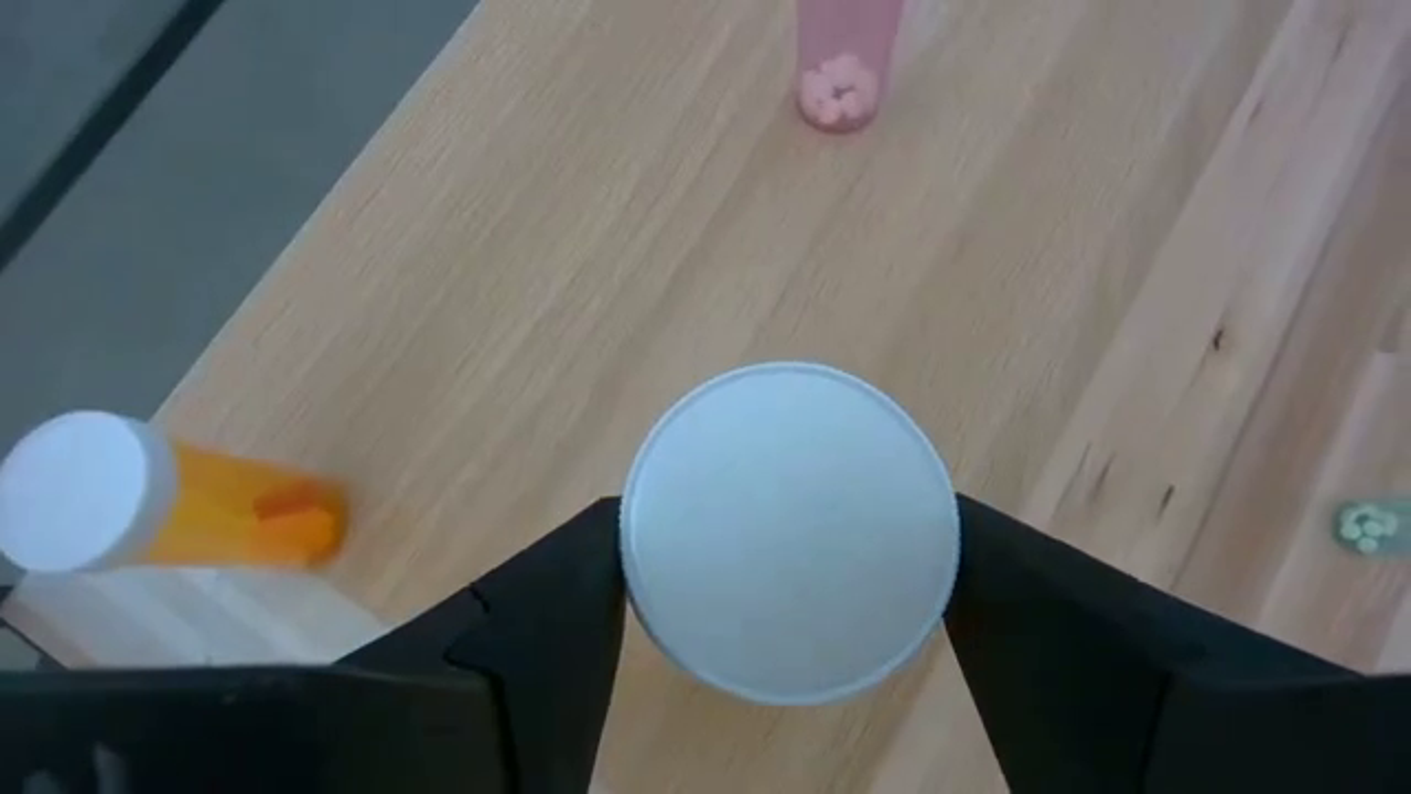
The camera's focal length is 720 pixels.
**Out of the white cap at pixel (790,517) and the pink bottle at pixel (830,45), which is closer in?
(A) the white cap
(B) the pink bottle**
(A)

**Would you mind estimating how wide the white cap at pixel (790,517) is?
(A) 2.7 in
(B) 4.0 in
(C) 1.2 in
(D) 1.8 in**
(D)

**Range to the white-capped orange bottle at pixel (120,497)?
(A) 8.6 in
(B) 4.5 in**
(B)

